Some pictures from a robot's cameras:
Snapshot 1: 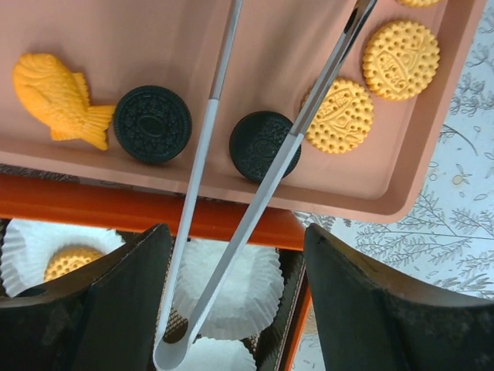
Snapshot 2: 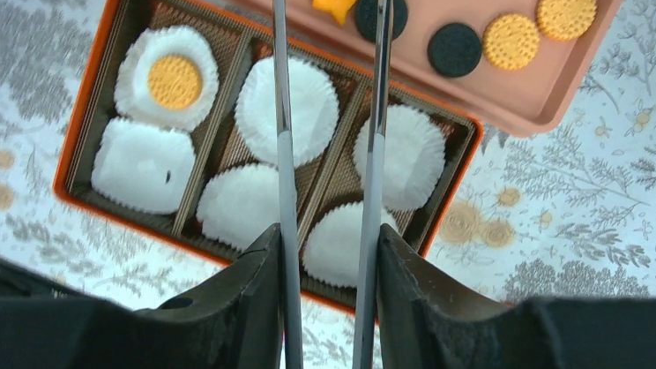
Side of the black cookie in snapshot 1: left.
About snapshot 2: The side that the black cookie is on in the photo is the right.
